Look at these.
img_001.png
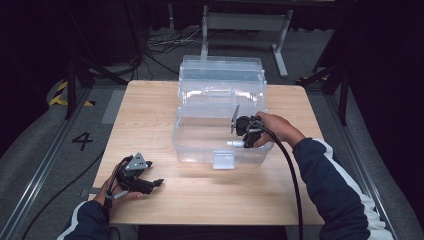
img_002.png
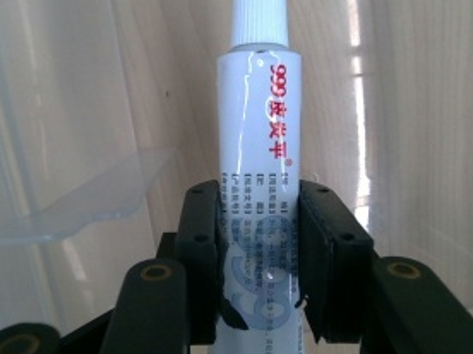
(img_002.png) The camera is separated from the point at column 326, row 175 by 15.6 centimeters.
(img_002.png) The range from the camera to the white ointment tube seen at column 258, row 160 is 9.1 centimeters.
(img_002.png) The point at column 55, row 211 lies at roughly 15.1 centimeters from the camera.
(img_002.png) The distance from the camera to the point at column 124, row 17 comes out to 13.9 centimeters.
